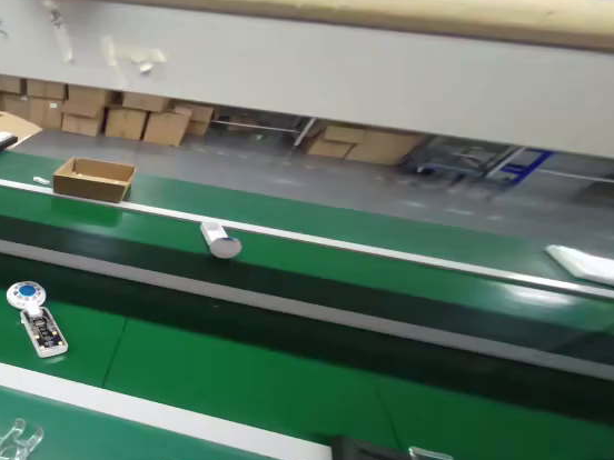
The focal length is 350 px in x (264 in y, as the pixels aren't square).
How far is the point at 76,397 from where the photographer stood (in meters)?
0.35

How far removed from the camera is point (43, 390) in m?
0.33

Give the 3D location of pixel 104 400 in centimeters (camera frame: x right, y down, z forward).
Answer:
(-21.6, 28.9, 37.3)

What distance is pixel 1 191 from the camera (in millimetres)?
792

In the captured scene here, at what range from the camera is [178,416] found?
1.370 feet

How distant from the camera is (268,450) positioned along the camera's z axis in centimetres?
44.4

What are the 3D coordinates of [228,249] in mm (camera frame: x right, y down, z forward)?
(-140, 45, 830)

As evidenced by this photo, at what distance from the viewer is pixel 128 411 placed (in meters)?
0.38

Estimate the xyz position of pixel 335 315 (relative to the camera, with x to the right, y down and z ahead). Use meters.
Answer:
(0.058, 0.206, 0.762)

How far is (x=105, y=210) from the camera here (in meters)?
0.94

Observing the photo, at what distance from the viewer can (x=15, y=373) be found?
329 mm

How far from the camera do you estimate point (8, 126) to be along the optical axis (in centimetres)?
124.2
